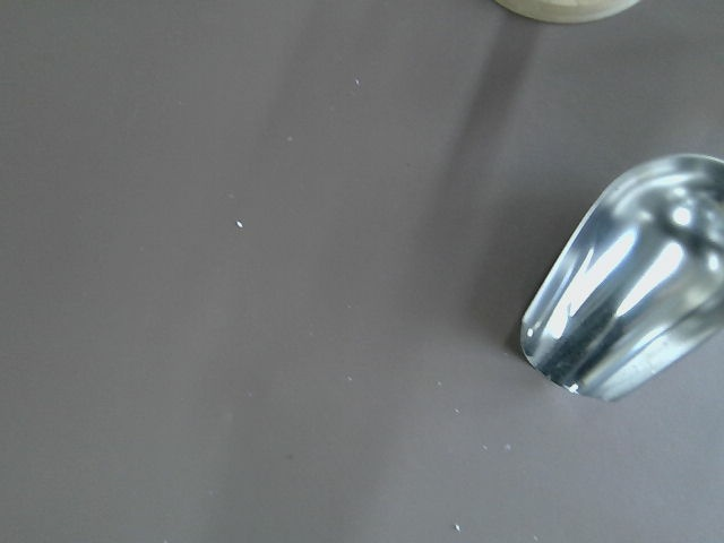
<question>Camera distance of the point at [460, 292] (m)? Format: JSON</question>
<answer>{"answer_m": 0.320}</answer>
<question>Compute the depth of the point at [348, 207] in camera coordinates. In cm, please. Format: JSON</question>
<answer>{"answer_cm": 32.9}</answer>
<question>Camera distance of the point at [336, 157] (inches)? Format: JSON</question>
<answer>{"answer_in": 13.1}</answer>
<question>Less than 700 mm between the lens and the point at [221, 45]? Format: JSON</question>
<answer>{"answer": true}</answer>
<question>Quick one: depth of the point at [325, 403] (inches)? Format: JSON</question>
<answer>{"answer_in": 12.4}</answer>
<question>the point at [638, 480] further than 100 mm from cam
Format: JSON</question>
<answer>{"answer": true}</answer>
